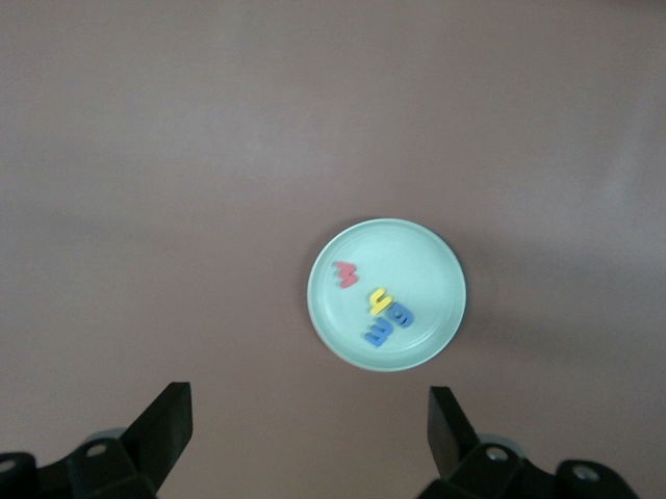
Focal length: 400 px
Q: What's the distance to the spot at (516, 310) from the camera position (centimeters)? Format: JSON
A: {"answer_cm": 52.8}
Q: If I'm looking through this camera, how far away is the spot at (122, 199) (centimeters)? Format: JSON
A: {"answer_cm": 55.2}
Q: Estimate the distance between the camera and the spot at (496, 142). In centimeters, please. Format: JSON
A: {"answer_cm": 50.0}
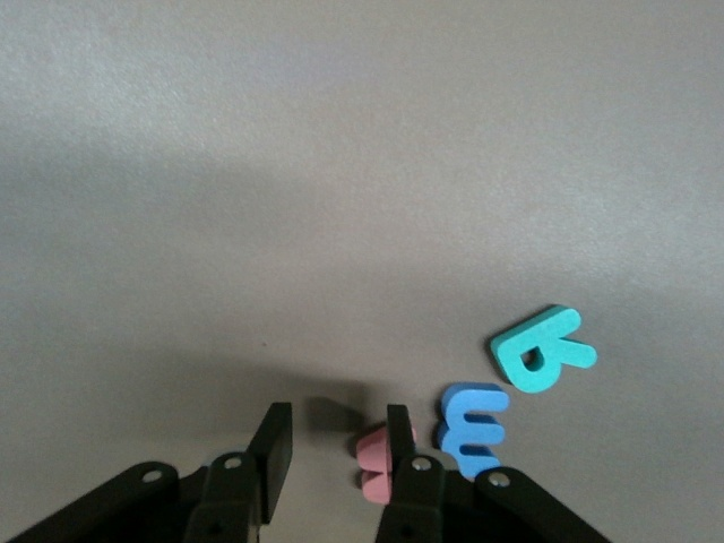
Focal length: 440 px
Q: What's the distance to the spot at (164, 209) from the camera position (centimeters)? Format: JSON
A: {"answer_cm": 15.8}
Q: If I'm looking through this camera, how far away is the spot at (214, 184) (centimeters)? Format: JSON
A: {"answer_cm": 15.8}
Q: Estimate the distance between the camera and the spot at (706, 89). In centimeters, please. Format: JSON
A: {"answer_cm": 16.0}
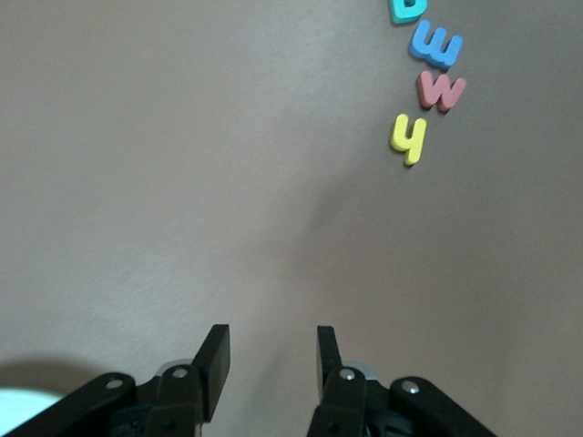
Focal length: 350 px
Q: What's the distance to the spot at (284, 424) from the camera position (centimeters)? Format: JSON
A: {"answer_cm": 27.1}
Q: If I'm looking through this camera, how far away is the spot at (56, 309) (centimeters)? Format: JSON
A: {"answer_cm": 25.7}
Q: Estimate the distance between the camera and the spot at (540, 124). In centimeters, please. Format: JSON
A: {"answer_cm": 27.9}
